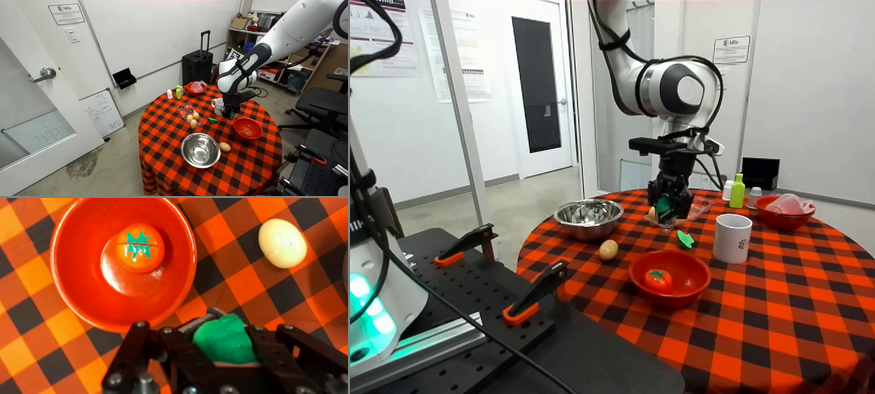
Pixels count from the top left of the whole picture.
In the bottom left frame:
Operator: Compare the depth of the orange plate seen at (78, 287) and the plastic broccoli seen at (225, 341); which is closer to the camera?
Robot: The plastic broccoli
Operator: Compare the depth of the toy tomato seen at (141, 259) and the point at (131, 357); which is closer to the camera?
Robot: The point at (131, 357)
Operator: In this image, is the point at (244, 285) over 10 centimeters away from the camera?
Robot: Yes
